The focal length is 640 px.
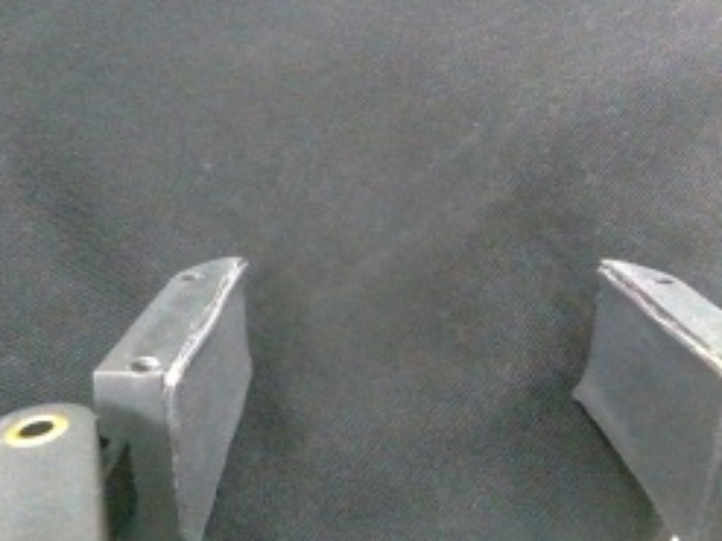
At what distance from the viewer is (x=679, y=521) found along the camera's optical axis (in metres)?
0.079

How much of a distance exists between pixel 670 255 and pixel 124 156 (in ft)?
0.444

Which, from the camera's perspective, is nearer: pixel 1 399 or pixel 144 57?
pixel 1 399

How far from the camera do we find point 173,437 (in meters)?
0.072

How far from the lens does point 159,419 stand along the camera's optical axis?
0.071 metres

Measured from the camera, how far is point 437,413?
0.121m

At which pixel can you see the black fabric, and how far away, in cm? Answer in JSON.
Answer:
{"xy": [328, 133], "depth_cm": 16.7}

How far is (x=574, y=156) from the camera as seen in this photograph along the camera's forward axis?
15.8 cm

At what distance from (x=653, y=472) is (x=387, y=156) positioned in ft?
0.331

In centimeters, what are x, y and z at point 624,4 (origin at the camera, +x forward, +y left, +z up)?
(18.3, -7.7, 7.8)

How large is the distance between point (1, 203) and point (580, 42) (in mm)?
156

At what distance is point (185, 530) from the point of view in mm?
74

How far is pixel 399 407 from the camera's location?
0.122 meters

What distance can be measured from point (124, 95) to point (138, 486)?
0.129 meters

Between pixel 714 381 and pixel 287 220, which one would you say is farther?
pixel 287 220

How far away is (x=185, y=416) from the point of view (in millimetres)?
74

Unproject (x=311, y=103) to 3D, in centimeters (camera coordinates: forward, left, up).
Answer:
(17.1, 1.3, 4.5)

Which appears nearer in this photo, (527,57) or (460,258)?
(460,258)
